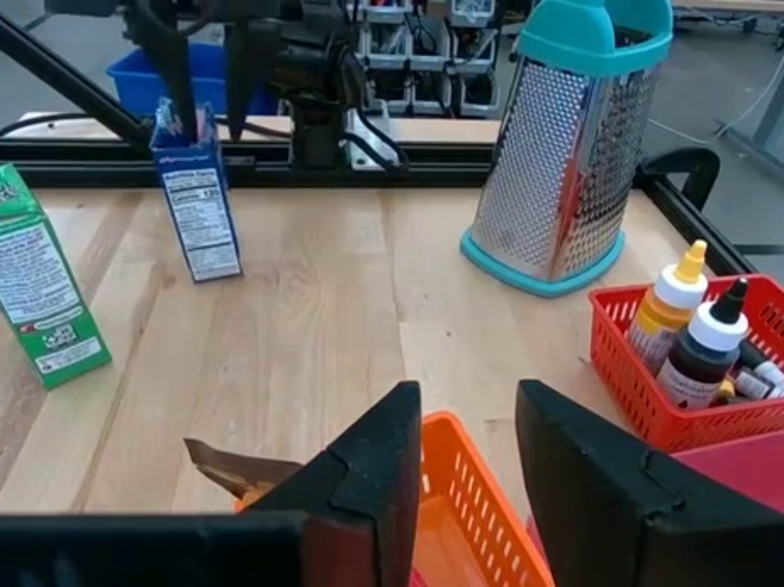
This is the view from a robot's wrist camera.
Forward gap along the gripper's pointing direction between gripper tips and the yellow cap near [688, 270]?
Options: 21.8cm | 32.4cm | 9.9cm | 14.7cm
21.8cm
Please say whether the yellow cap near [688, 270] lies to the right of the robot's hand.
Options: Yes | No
Yes
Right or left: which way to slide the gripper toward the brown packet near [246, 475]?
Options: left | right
left
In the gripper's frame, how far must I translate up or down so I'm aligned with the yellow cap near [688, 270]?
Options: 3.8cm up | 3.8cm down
3.8cm down
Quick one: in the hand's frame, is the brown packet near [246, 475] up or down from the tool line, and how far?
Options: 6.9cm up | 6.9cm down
6.9cm down
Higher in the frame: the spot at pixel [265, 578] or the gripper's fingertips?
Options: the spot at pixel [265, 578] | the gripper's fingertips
the gripper's fingertips
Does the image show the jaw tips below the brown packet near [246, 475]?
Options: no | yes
no
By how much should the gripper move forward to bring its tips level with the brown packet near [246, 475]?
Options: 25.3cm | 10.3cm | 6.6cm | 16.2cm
6.6cm
